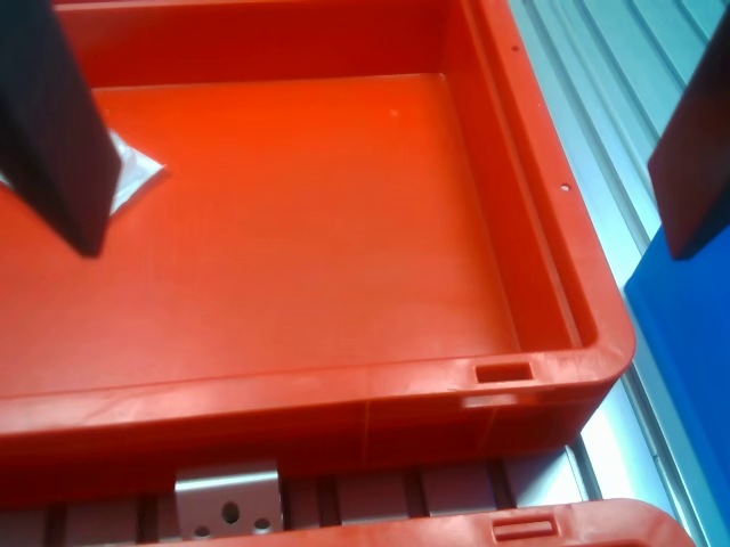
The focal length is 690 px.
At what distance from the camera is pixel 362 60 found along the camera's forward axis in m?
0.475

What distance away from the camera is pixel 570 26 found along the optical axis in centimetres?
53.1

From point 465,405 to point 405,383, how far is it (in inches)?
1.09

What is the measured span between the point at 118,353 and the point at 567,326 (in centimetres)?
22.0

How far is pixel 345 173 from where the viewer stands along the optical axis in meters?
0.433

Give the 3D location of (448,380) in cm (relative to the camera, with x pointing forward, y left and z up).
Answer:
(26.6, -3.2, -4.4)

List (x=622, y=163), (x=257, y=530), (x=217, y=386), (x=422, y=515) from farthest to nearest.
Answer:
1. (x=622, y=163)
2. (x=422, y=515)
3. (x=257, y=530)
4. (x=217, y=386)

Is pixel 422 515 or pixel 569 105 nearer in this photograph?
pixel 422 515

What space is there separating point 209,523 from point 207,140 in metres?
0.248

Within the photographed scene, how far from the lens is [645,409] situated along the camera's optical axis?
0.349m

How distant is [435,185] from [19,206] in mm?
245

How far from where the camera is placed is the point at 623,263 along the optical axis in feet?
1.317

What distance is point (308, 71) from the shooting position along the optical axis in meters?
0.476

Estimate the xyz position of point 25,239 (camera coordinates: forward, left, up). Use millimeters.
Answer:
(392, 190, 15)

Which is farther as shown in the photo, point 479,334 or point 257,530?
point 479,334

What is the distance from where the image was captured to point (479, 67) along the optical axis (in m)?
0.402

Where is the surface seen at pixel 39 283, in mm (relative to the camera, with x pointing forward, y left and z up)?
(376, 175, -9)

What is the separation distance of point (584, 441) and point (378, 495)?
103 millimetres

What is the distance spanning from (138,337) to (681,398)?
0.899ft

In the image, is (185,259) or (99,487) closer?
(99,487)

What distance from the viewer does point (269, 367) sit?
0.354 meters

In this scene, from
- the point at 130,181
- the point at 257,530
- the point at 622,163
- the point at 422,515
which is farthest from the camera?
the point at 622,163

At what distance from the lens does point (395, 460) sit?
12.42 inches
